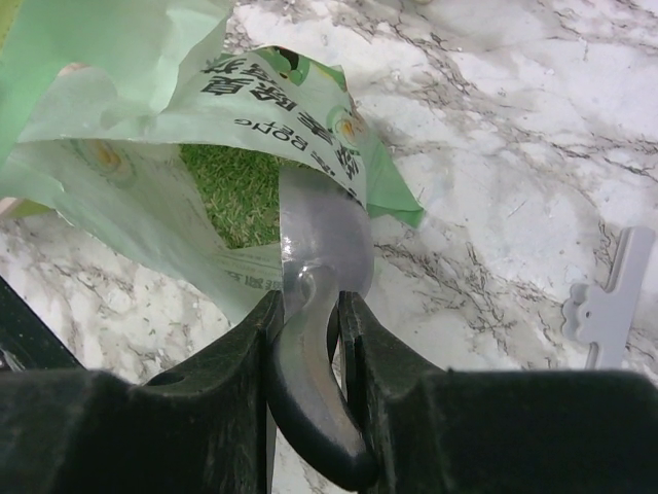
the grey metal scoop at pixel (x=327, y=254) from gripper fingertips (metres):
0.025
